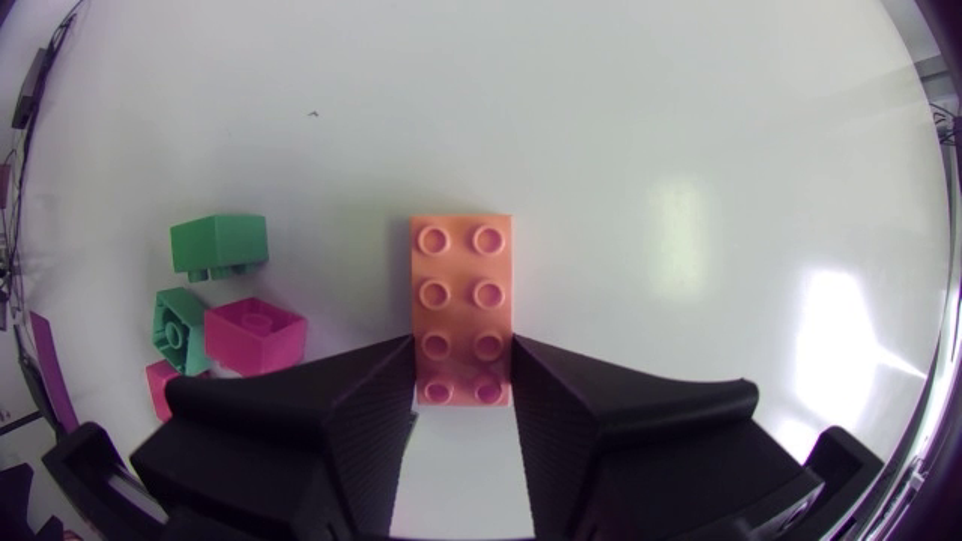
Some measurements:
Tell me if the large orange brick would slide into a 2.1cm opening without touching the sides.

nope

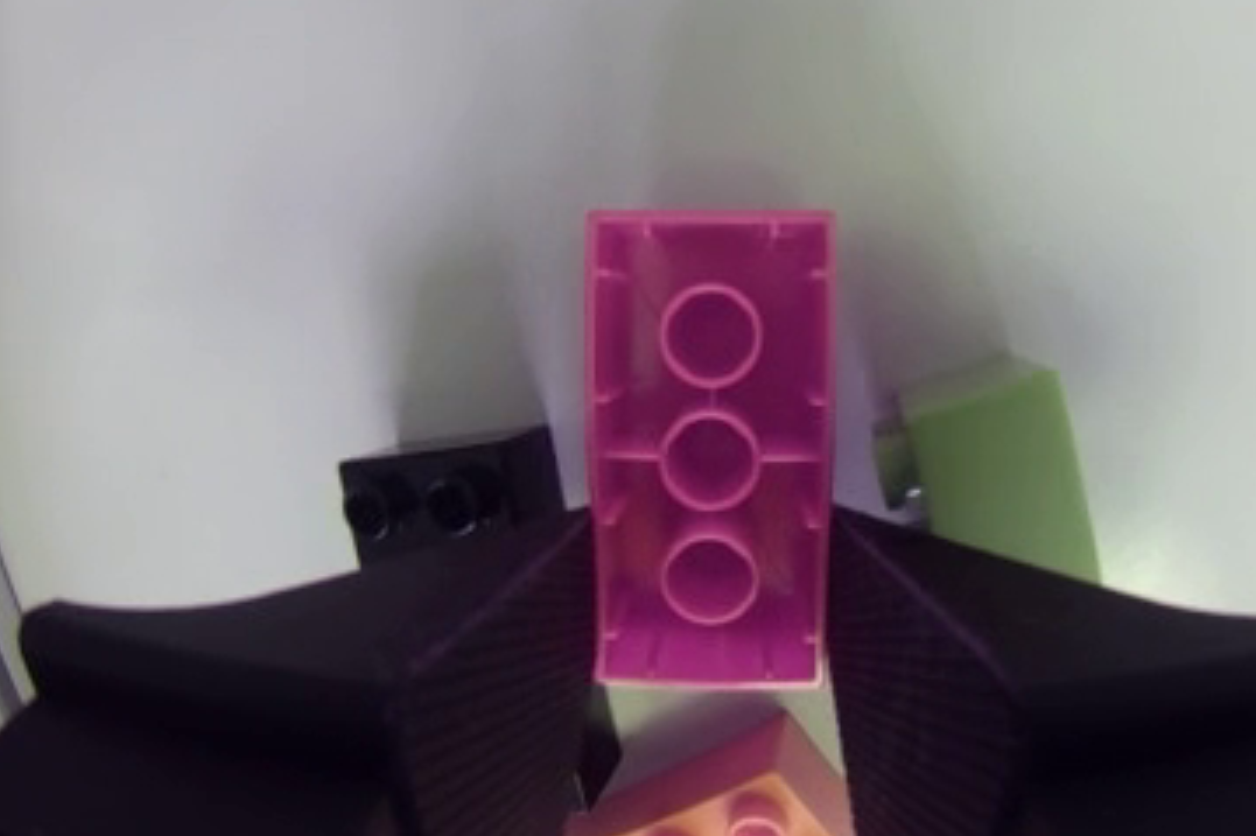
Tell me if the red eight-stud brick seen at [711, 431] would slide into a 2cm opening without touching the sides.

nope

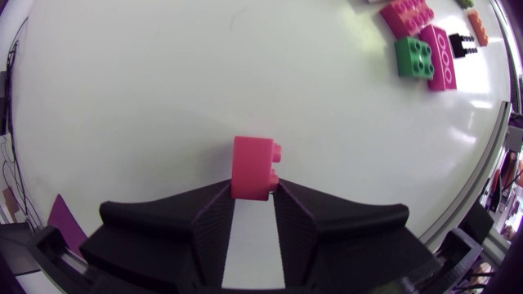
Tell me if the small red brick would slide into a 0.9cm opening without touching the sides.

nope

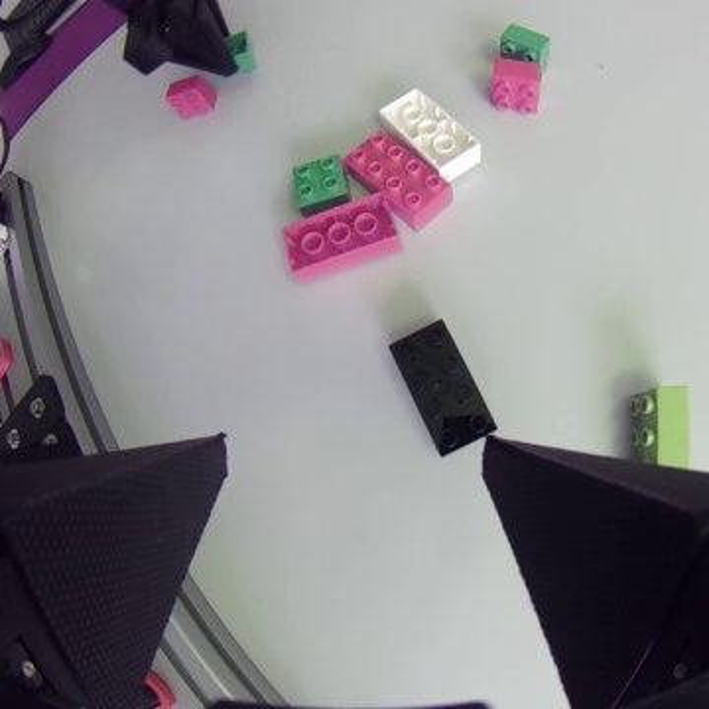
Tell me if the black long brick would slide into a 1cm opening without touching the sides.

nope

